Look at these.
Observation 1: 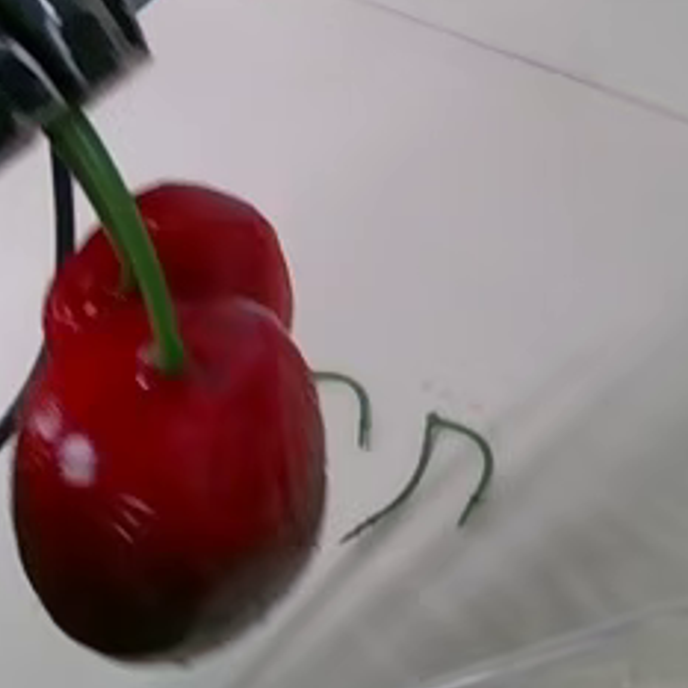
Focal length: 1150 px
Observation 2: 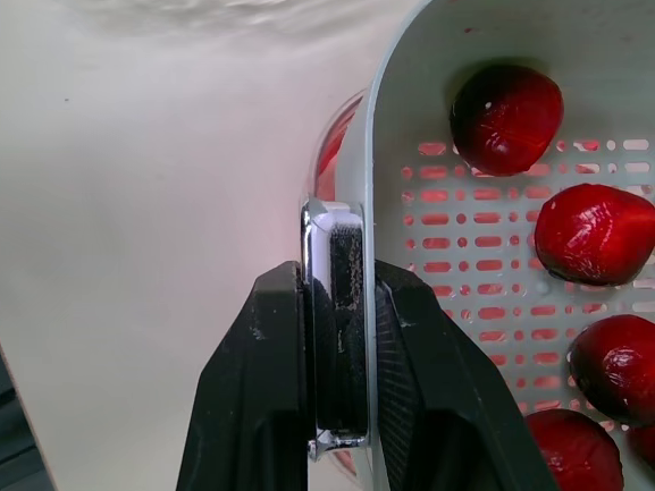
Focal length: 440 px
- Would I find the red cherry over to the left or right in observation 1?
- Left.
